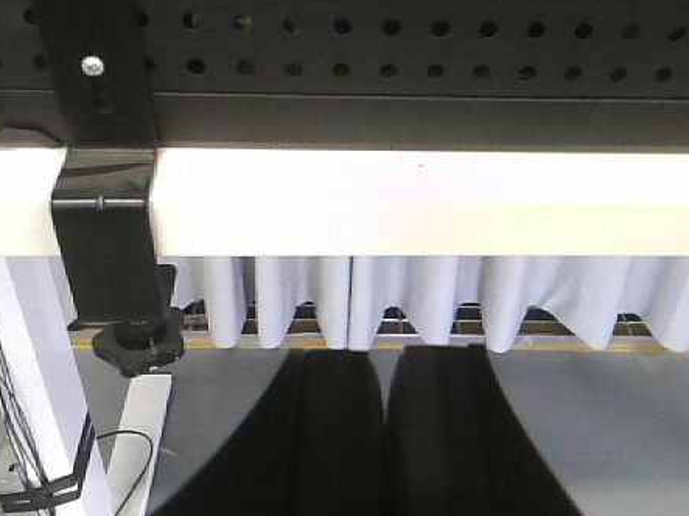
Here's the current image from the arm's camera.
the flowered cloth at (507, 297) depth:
not in frame
the point at (53, 468) camera distance:
0.80m
the point at (641, 39) / the point at (174, 209) distance:
0.17m
white rail (x, y):
(528, 198)
